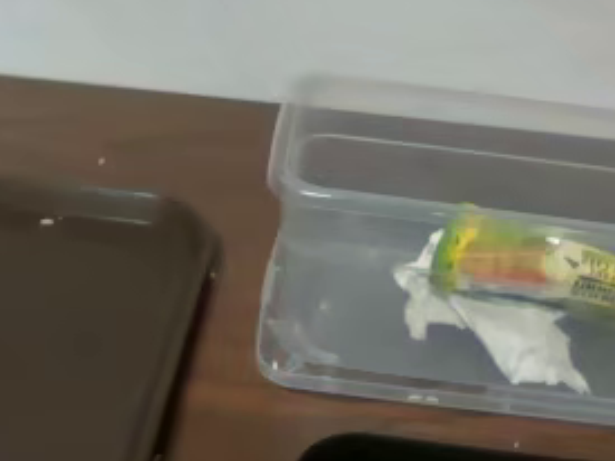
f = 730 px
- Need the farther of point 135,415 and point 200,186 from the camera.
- I think point 200,186.
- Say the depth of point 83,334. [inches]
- 13.9 in or so.
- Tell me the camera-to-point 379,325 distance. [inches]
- Maybe 14.6 in.
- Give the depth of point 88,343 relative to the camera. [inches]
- I'd estimate 13.8 in.
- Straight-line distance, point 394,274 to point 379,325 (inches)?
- roughly 1.3 in
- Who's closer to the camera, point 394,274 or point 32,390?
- Closer: point 32,390
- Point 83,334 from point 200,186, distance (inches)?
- Somewhere around 6.2 in.
